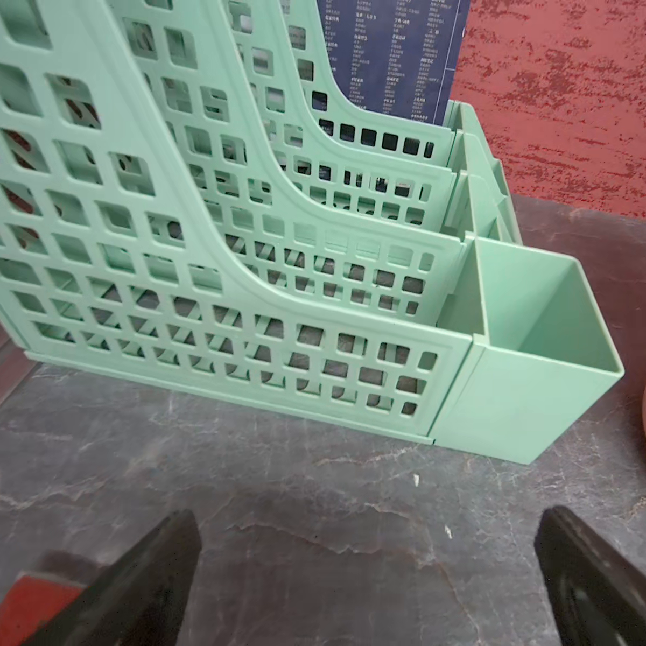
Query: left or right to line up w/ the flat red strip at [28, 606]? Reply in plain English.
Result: To center on the flat red strip at [28, 606], the arm must translate left.
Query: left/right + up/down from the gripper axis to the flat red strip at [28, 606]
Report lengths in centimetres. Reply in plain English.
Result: To line the gripper up with the flat red strip at [28, 606] in its own frame, it should move 13.1 cm left and 6.7 cm down.
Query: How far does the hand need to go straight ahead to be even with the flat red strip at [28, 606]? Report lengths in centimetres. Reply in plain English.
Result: The approach depth from the fingertips to the flat red strip at [28, 606] is about 1.6 cm.
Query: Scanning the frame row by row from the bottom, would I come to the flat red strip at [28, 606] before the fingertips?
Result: Yes.
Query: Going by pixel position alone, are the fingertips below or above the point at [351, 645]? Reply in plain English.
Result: The fingertips appear above the point at [351, 645] in the image.
